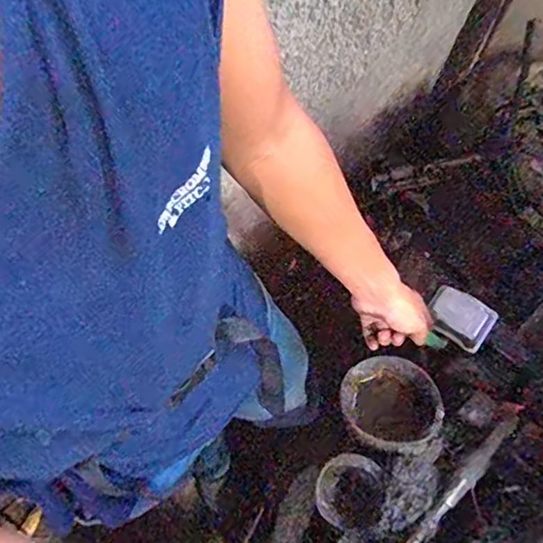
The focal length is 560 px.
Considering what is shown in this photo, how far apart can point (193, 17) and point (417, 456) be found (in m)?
0.560

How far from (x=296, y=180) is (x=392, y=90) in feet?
3.577

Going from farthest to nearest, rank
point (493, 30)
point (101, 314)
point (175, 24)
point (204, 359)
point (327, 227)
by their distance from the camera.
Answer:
point (493, 30), point (327, 227), point (204, 359), point (101, 314), point (175, 24)

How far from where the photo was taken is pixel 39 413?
0.300 meters

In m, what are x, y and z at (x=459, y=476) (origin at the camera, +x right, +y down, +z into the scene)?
(0.213, 0.232, 0.627)

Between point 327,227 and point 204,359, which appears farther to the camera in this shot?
point 327,227

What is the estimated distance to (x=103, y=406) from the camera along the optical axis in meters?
0.357

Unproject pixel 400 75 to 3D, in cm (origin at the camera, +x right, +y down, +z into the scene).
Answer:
(33.1, -50.3, 142.6)

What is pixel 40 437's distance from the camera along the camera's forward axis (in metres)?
0.314

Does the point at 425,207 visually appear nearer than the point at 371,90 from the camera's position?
No

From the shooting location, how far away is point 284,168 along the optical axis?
0.469 metres

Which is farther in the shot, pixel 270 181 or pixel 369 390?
pixel 369 390

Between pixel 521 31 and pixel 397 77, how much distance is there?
0.361 meters

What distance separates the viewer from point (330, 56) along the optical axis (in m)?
1.142

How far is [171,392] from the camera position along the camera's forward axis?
42.9cm

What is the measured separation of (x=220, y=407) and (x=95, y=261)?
0.293 meters

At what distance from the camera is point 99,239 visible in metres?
0.276

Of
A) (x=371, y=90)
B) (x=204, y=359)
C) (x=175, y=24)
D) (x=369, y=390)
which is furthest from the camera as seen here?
(x=371, y=90)

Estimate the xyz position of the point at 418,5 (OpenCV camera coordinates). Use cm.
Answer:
(33.0, -59.6, 124.6)

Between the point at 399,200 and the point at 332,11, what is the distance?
0.622 metres

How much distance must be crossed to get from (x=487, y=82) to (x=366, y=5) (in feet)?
1.993

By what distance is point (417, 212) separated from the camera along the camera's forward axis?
1.530 meters

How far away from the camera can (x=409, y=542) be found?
23.63 inches
